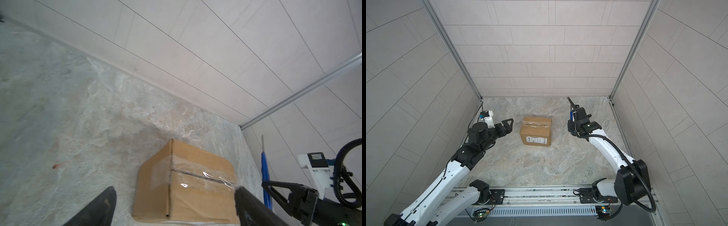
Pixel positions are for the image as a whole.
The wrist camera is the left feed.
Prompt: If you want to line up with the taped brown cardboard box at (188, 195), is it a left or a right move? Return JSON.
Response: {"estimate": "right"}

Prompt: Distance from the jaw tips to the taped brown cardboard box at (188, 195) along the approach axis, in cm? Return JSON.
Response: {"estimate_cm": 7.5}

